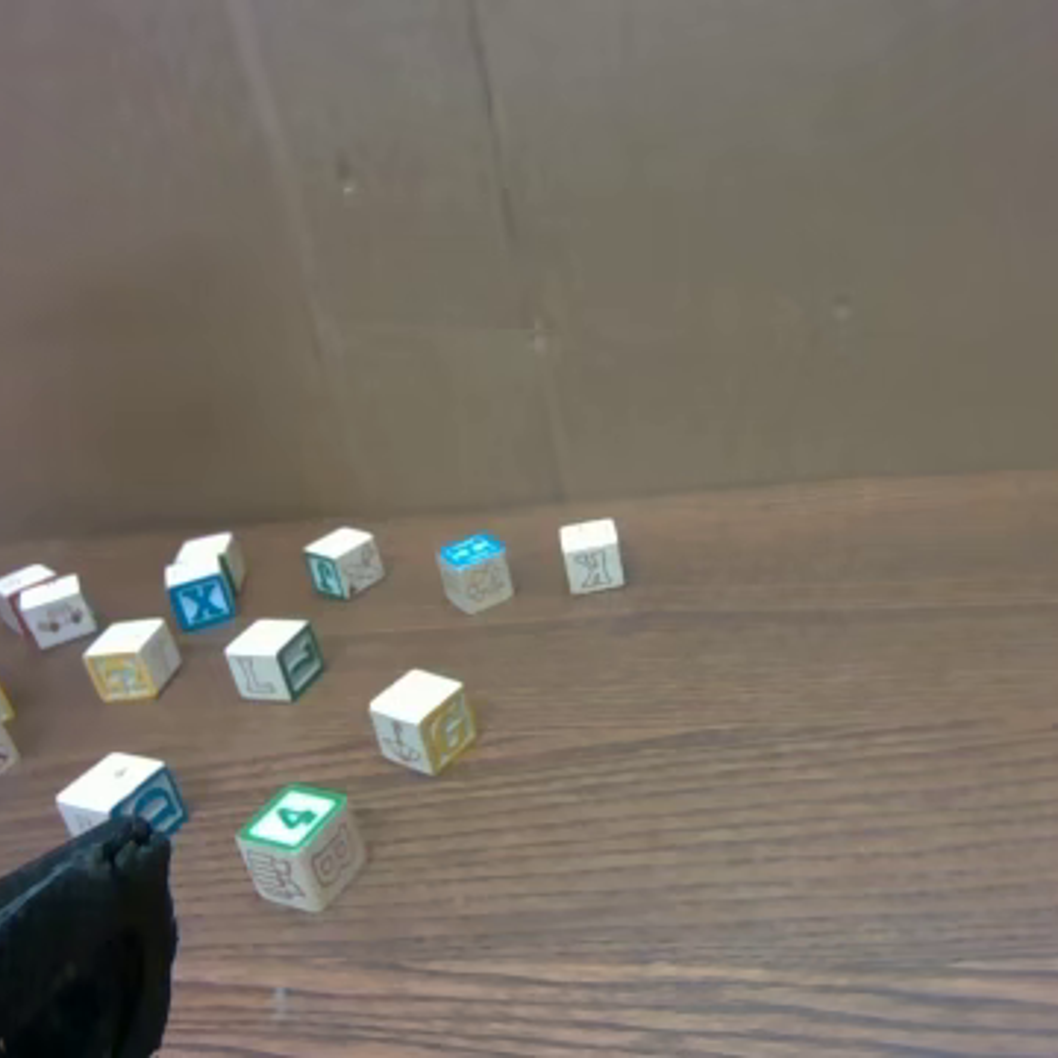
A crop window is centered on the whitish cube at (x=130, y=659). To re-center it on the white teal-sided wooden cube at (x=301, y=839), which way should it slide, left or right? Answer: right
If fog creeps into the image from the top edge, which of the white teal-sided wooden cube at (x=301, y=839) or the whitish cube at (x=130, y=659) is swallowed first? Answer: the whitish cube
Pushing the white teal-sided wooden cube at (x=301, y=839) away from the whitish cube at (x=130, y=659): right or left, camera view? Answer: right
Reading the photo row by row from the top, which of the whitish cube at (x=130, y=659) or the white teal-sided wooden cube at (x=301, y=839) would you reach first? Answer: the whitish cube
